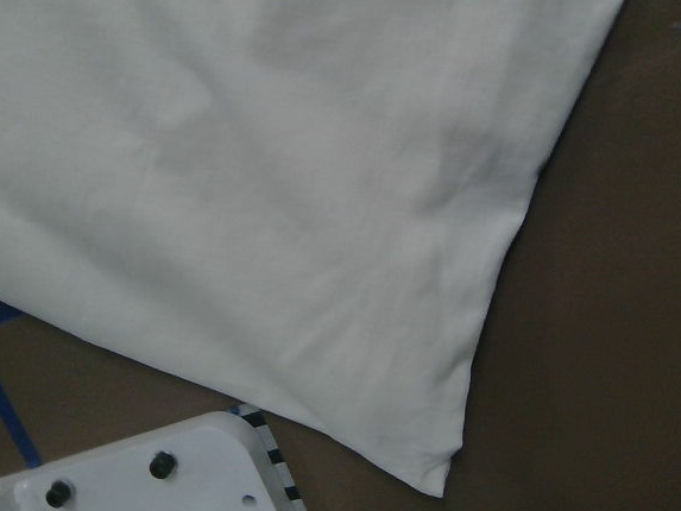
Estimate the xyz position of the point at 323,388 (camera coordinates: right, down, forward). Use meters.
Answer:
(-0.007, 0.057, 0.237)

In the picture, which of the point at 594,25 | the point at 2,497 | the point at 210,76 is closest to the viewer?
the point at 594,25

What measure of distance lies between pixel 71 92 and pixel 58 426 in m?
0.16

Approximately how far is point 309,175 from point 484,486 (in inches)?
6.05

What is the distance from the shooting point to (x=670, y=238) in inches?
8.08

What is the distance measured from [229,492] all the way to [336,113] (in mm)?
177

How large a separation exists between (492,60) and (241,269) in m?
0.13

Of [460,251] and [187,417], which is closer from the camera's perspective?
[460,251]

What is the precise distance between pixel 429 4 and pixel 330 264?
105mm

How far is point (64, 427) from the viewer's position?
26.9 cm

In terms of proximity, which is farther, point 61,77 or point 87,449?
point 87,449

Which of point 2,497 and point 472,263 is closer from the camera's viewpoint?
point 472,263

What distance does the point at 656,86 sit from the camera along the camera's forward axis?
195 millimetres

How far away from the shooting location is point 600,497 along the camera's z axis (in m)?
0.23

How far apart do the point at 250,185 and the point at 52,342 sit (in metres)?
0.13

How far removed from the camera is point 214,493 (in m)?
0.26

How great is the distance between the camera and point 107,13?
0.22 m

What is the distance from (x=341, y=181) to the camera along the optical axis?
0.22 metres

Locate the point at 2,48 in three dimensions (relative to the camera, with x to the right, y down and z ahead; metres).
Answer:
(-0.145, -0.089, 0.231)

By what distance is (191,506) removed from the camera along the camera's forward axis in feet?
0.85

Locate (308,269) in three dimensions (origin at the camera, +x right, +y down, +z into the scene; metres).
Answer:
(-0.013, 0.006, 0.229)

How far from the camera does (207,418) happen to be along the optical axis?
25.1cm

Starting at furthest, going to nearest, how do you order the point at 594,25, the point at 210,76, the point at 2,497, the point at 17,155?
the point at 2,497 → the point at 17,155 → the point at 210,76 → the point at 594,25
